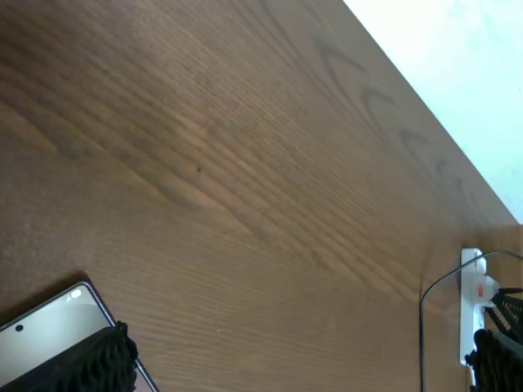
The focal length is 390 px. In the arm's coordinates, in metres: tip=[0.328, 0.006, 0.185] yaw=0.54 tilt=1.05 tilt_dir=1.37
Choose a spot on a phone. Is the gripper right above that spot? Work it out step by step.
Phone: at (73, 315)
Where the gripper would land: (49, 325)
Error right in the picture ~ 0.011 m
Error up in the picture ~ 0.005 m
Picture right, in the arm's axes = (cos(yaw), sin(yaw)) = (cos(0.54), sin(0.54)) = (0.858, 0.514)
Picture up, in the arm's axes = (-sin(yaw), cos(yaw)) = (-0.514, 0.858)
Move = error right * picture right + error up * picture up = 0.011 * (0.858, 0.514) + 0.005 * (-0.514, 0.858) = (0.007, 0.010) m
Target = tip + move = (0.328, 0.006) + (0.007, 0.010) = (0.335, 0.016) m
Length of the move = sqrt(0.007**2 + 0.010**2) = 0.012 m
Lined up (within 0.02 m)? 0.012 < 0.02, so yes
